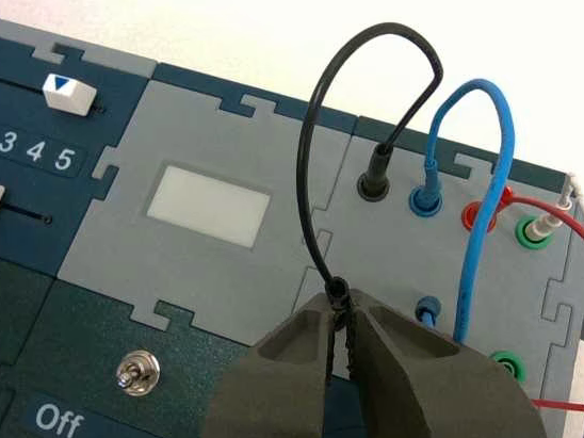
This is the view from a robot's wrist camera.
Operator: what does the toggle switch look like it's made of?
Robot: shiny metal
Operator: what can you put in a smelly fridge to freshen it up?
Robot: an open box of baking soda
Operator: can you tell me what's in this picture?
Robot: a gripper is holding a black cable over a puzzle-patterned task board with coloured sockets and leads, a toggle switch, sliders and a blank pale screen.
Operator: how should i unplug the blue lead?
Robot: grip the plug and pull it straight out, don't yank the wire
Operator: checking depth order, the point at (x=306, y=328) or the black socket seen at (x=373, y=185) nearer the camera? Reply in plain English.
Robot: The point at (x=306, y=328) is nearer.
